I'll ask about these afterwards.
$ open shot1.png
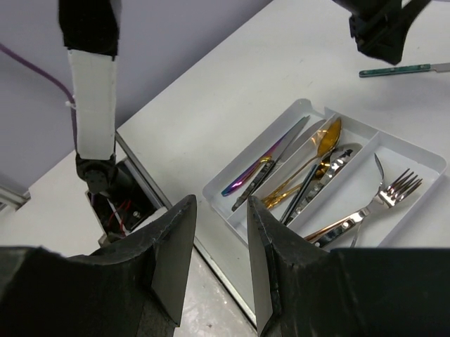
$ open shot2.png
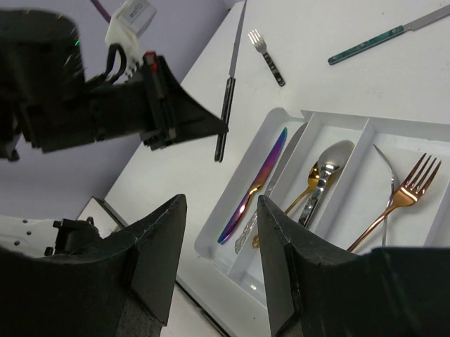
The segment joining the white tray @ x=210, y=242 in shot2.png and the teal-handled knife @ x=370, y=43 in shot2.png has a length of 40.8 cm.
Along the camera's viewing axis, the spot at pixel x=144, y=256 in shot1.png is 7.0 cm out.
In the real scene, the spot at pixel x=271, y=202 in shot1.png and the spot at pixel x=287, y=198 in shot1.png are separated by 2.6 cm, point to point.
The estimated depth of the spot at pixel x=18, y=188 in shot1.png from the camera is 73.7 cm.
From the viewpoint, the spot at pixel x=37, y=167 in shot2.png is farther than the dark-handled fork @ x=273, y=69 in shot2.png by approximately 10.6 cm.
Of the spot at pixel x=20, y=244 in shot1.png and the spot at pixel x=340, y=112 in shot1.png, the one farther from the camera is the spot at pixel x=20, y=244 in shot1.png.
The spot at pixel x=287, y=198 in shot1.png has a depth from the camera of 44.6 cm.
